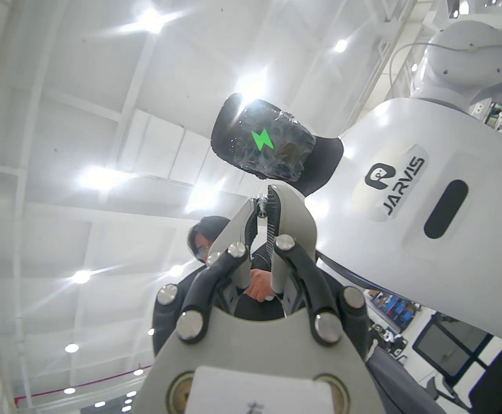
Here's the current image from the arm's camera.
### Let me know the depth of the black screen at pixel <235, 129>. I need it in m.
0.379 m.

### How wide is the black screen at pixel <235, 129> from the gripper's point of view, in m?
0.156 m.

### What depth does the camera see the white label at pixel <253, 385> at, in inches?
1.8 in.

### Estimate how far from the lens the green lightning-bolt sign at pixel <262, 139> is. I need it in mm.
371 mm.

